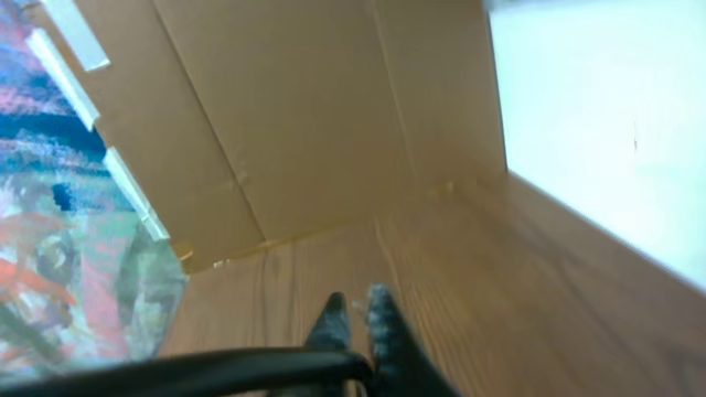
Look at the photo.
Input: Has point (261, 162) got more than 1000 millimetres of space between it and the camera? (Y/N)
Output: N
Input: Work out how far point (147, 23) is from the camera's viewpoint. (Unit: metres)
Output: About 0.659 metres from the camera.
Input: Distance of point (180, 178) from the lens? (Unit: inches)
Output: Close to 31.0 inches.
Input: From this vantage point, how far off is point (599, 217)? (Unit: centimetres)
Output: Depth: 59.2 centimetres.
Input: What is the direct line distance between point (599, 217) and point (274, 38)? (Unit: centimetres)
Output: Roughly 66.9 centimetres.
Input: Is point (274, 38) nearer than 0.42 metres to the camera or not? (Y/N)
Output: N
